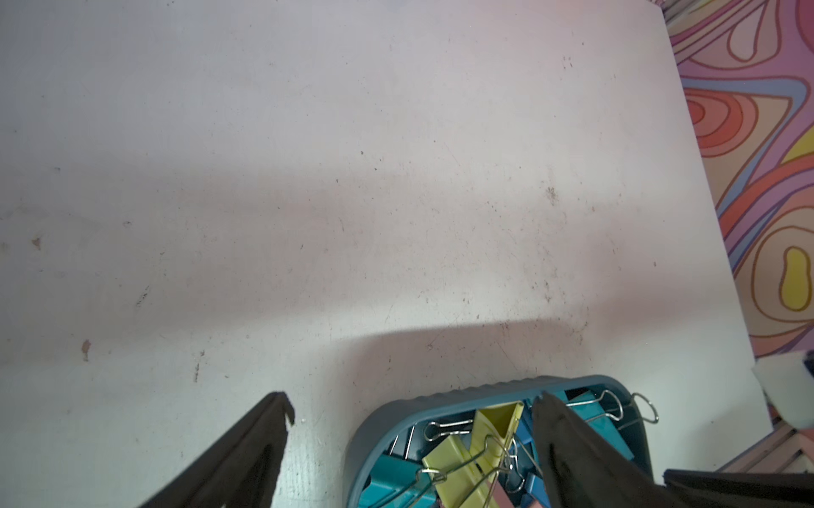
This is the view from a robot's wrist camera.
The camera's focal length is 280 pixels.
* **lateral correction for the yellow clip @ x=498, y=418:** right
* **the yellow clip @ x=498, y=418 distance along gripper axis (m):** 0.064
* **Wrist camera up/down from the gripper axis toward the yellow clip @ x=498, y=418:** down
